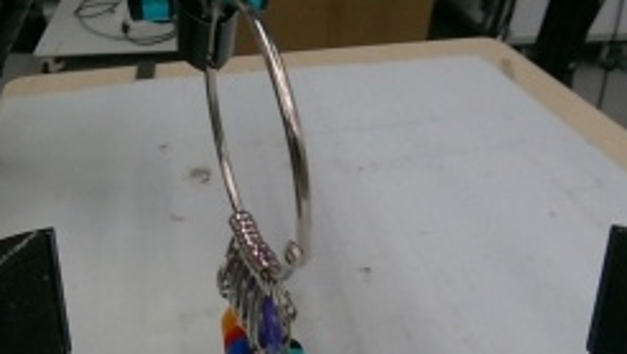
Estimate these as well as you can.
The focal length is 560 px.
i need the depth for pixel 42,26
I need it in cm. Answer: Pixel 42,26 is at a depth of 212.1 cm.
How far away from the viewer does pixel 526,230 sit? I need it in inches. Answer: Seen from the camera, pixel 526,230 lies at a depth of 15.8 in.
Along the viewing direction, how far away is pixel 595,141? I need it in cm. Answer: Looking through the camera, pixel 595,141 is about 54.4 cm away.
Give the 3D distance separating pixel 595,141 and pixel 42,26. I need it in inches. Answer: The estimated distance from pixel 42,26 to pixel 595,141 is 83.8 in.
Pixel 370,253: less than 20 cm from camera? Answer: no
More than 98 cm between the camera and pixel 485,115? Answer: no
